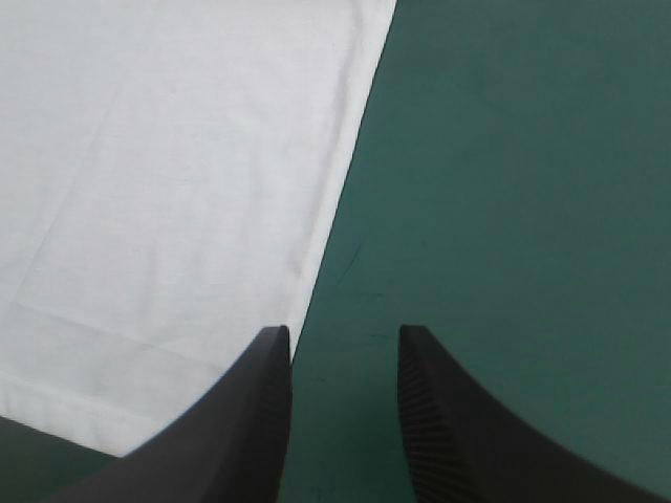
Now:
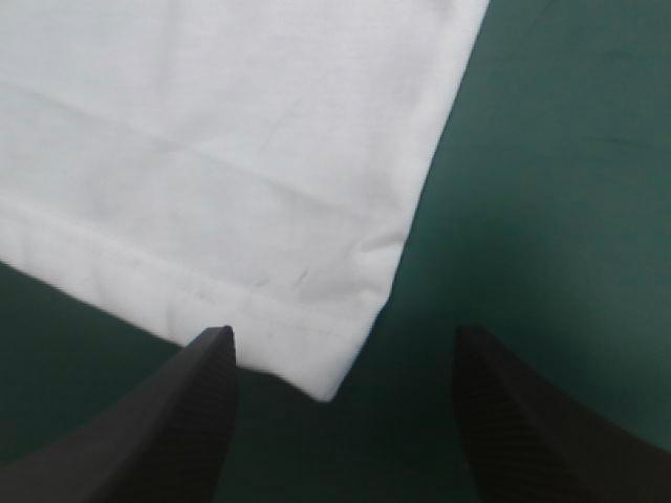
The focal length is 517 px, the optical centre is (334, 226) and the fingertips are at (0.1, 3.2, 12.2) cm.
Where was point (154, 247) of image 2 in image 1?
[134, 409]
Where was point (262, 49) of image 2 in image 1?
[203, 291]
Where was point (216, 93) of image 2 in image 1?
[176, 315]
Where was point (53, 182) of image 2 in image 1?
[67, 372]
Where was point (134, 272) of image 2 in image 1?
[120, 425]
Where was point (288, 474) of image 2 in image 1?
out of view
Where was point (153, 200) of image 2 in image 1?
[134, 380]
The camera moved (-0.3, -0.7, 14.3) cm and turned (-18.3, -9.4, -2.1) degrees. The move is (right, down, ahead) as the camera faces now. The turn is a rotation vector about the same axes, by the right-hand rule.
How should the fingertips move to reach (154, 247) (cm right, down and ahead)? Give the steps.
Same point in image 1: (134, 409)
Lens distortion: small
With the camera's turn undone = (134, 409) rotated by (18.3, 9.4, 2.1) degrees = (232, 227)
Shift in x = 232 - 154 = 78 px
Pixels from centre = 232 - 334 = -102 px
Depth = (focal length · move right - pixels from centre · move ahead) / shift = (517 · (-0.3) - (-102) · 14.3) / 78 = (-155.1 - (-1458.6)) / 78 = 1303.5 / 78 = 16.7 cm
Right of the camera = (x - centre x) · depth / focal length = (154 - 334) · 16.7 / 517 = -5.8 cm
Down from the camera = (y - centre y) · depth / focal length = (247 - 226) · 16.7 / 517 = 0.7 cm
From the fingertips = (right, down, depth) - fingertips = (-5.8, 0.7, 16.7) - (0.1, 3.2, 12.2) = (-5.9, -2.5, 4.5) cm
Between the fingers? no
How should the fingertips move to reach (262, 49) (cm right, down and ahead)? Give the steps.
Same point in image 1: (203, 291)
Lens distortion: small
With the camera's turn undone = (203, 291) rotated by (18.3, 9.4, 2.1) degrees = (291, 121)
Shift in y = 121 - 49 = 72 px
Pixels from centre = 121 - 226 = -105 px
Depth = (focal length · move down - pixels from centre · move ahead) / shift = (517 · (-0.7) - (-105) · 14.3) / 72 = (-361.9 - (-1501.5)) / 72 = 1139.6 / 72 = 15.8 cm
Right of the camera = (x - centre x) · depth / focal length = (262 - 334) · 15.8 / 517 = -2.2 cm
Down from the camera = (y - centre y) · depth / focal length = (49 - 226) · 15.8 / 517 = -5.4 cm
From the fingertips = (right, down, depth) - fingertips = (-2.2, -5.4, 15.8) - (0.1, 3.2, 12.2) = (-2.3, -8.6, 3.6) cm
Between the fingers? no
